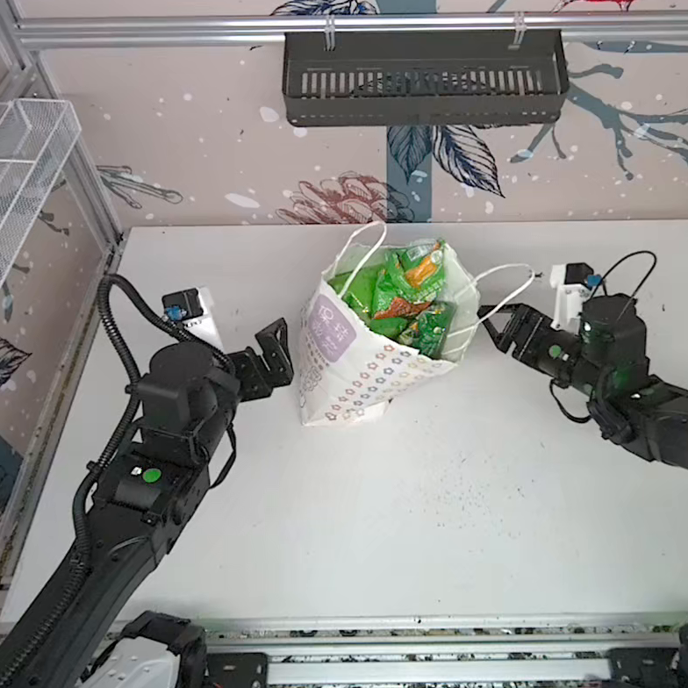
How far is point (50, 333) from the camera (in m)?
1.134
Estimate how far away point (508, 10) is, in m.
0.943
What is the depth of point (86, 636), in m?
0.470
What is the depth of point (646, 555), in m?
0.850
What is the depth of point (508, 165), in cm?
117.1
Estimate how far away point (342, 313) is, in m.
0.785
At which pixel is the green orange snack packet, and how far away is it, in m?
(416, 276), 0.883 m
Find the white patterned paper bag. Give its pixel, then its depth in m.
(378, 318), 0.875 m
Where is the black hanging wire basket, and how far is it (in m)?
(374, 79), 1.076 m
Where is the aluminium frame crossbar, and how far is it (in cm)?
(39, 29), 93.5 cm
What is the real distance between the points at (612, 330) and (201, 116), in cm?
76.1
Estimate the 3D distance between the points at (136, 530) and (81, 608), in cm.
6.8
